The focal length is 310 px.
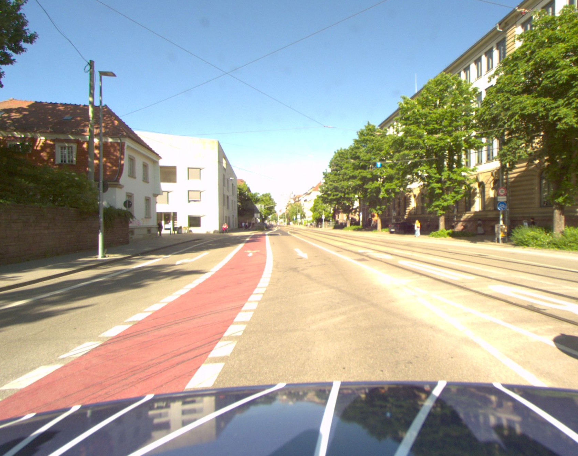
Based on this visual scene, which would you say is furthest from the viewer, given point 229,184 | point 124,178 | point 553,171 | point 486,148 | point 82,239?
point 229,184

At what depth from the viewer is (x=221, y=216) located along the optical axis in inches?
1938

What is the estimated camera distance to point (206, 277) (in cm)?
1068

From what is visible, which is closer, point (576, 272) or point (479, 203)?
point (576, 272)

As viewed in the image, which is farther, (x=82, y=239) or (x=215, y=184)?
(x=215, y=184)

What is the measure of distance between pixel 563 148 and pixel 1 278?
2379 cm

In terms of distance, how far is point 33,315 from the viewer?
23.7 feet

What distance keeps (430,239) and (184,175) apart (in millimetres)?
35517

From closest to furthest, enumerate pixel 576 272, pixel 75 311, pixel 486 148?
pixel 75 311
pixel 576 272
pixel 486 148

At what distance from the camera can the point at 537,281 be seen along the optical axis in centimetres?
749

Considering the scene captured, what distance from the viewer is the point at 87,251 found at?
19.4 meters

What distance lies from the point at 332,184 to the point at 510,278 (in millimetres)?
47261

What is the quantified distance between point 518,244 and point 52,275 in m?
22.0

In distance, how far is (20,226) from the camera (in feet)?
47.6

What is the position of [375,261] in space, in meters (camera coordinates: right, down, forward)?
(3.67, 1.38, 12.43)

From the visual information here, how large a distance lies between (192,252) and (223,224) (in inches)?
1256

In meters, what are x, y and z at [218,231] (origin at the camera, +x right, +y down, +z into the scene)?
(-9.71, 0.59, 47.93)

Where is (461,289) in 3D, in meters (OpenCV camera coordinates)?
(4.19, 1.49, 6.92)

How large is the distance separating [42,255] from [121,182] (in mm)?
9967

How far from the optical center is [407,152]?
24.4 metres

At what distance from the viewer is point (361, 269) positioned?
1058 cm

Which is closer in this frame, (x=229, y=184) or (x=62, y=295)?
(x=62, y=295)

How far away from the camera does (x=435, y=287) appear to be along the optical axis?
728 centimetres
